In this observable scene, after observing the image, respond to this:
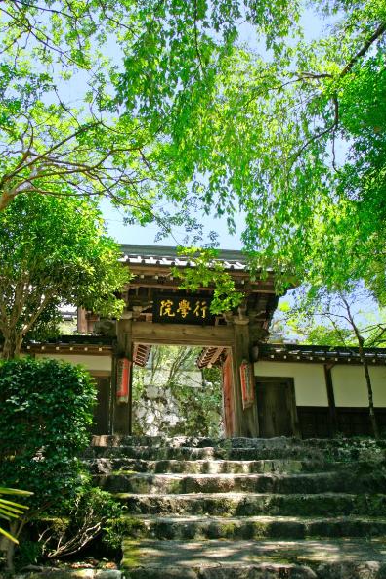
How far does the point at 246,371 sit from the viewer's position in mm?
11823

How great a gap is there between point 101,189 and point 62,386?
3865 millimetres

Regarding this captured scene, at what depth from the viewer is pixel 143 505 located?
542 centimetres

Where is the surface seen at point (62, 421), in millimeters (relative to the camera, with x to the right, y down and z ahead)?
(-1261, 1266, 4486)

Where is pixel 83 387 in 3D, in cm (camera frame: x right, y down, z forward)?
(-113, 101, 481)

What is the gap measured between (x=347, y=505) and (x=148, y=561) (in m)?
2.82

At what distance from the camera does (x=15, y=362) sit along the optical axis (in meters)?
4.78

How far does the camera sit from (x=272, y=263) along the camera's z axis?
8.22 meters

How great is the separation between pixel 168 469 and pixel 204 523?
190cm

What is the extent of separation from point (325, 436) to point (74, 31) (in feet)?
37.4

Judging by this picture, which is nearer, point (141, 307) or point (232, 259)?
point (141, 307)

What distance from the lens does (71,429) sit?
4552mm

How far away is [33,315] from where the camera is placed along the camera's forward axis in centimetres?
913

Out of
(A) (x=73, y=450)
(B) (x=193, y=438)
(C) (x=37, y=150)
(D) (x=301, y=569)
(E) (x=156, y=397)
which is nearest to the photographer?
(D) (x=301, y=569)

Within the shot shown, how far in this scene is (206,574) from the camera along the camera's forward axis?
368cm

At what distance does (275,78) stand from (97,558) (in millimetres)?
7289

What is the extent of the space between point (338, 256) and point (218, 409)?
1660 centimetres

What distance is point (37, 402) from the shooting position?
451cm

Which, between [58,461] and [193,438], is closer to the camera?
[58,461]

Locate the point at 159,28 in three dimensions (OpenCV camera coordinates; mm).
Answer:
(-387, -2990, 5570)

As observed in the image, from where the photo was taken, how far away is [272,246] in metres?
7.73

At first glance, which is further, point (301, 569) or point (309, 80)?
point (309, 80)

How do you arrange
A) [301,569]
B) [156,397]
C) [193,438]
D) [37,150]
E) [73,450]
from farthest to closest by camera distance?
1. [156,397]
2. [193,438]
3. [37,150]
4. [73,450]
5. [301,569]
